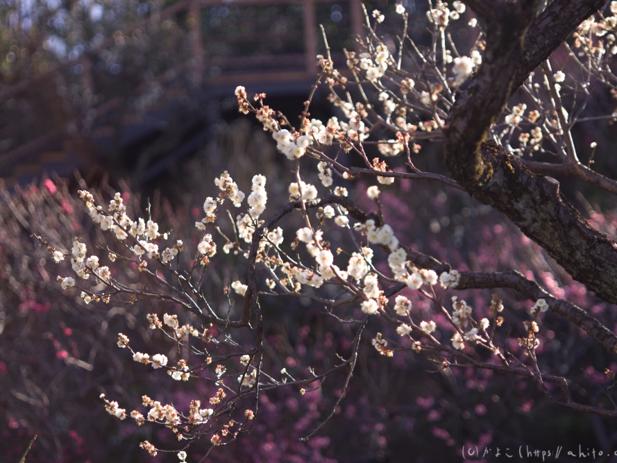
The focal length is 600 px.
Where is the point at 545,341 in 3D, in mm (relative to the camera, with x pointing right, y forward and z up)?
(2319, 5917, -1075)

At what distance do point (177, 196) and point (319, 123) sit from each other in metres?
8.06

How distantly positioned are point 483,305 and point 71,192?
6.59m

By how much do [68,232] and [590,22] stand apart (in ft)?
15.7

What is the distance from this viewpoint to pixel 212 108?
1009cm

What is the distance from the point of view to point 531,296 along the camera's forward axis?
2.89m

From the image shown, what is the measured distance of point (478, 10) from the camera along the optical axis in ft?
6.61

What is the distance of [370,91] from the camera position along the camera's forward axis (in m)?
9.33

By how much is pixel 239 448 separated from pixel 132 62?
7159 millimetres

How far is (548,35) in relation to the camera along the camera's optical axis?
2.72m

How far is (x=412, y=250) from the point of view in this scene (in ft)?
8.39

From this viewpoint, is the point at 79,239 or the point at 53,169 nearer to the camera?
the point at 79,239

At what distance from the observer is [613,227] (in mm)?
6175

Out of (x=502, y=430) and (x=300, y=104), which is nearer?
(x=502, y=430)

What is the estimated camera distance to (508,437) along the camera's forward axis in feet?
18.1

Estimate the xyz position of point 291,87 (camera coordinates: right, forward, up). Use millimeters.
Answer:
(-277, 9942, 2392)

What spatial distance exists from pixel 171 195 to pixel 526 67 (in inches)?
349

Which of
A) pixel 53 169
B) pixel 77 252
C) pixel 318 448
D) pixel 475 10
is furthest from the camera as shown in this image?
pixel 53 169

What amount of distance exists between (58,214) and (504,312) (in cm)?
470

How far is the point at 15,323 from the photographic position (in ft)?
20.1

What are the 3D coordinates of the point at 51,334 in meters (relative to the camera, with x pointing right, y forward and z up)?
(-2.34, 5.44, -0.94)

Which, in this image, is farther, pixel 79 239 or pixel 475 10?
pixel 79 239

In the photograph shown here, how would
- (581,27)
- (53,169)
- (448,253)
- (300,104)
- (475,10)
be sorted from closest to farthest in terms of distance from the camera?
(475,10), (581,27), (448,253), (53,169), (300,104)
